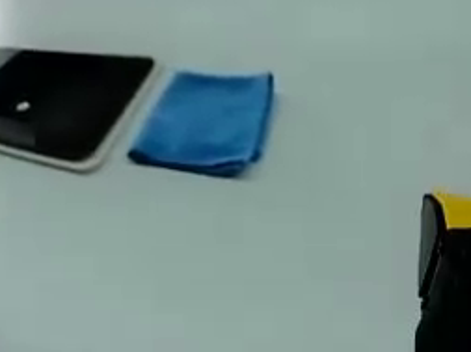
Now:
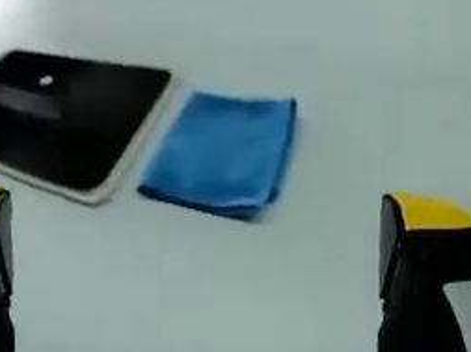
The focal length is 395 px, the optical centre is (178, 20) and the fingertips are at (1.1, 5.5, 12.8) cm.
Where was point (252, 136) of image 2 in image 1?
[233, 107]
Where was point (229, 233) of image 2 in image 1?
[217, 190]
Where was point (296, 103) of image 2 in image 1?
[273, 78]
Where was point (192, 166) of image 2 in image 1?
[178, 134]
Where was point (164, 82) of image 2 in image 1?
[148, 68]
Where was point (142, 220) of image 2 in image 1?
[132, 183]
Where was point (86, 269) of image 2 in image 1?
[79, 229]
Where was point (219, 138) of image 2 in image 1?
[202, 109]
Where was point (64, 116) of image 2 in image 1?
[52, 100]
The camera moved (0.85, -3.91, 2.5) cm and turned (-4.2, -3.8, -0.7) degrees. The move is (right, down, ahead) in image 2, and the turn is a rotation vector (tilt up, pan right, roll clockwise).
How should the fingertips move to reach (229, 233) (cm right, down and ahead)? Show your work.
Same point in image 1: (217, 190)
Lens distortion: too large to triangulate
Depth by eye ≈ 21.9 cm
Right of the camera ≈ 3.2 cm
Down from the camera ≈ 13.3 cm
From the fingertips = (right, down, depth) − fingertips = (3.2, 13.3, 21.9) − (1.1, 5.5, 12.8) = (2.1, 7.8, 9.1) cm
Between the fingers? no
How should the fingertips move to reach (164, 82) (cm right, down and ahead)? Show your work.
Same point in image 1: (148, 68)
Lens distortion: small
With the camera's turn undone = (148, 68) rotated by (4.2, 3.8, 0.7) degrees = (174, 39)
Parallax in y = 39 − 82 = -43 px
Pixels from centre = 39 − 20 = 19 px
Depth = (focal length × move down − pixels from centre × move ahead) / parallax = (395 × (-3.91) − 19 × 2.5) / (-43) = (-1544.45 − 47.5) / (-43) = -1591.95 / (-43) = 37.0 cm
Right of the camera = (x − centre x) × depth / focal length = (164 − 178) × 37.0 / 395 = -1.3 cm
Down from the camera = (y − centre y) × depth / focal length = (82 − 20) × 37.0 / 395 = 5.8 cm
From the fingertips = (right, down, depth) − fingertips = (-1.3, 5.8, 37.0) − (1.1, 5.5, 12.8) = (-2.4, 0.3, 24.2) cm
Between the fingers? no
